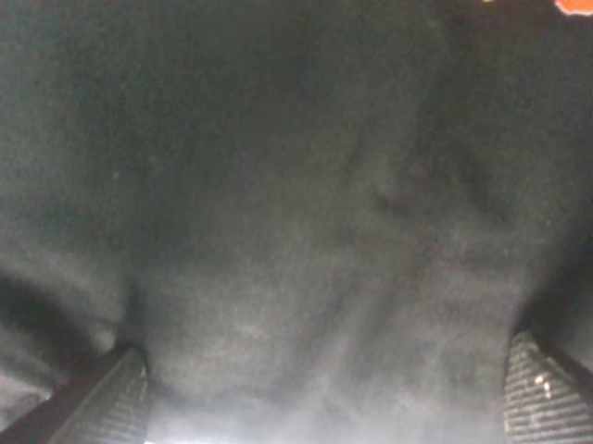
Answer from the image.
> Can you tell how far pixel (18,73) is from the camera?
12.0 cm.
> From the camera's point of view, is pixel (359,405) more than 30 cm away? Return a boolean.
False
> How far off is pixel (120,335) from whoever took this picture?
13.8 cm.
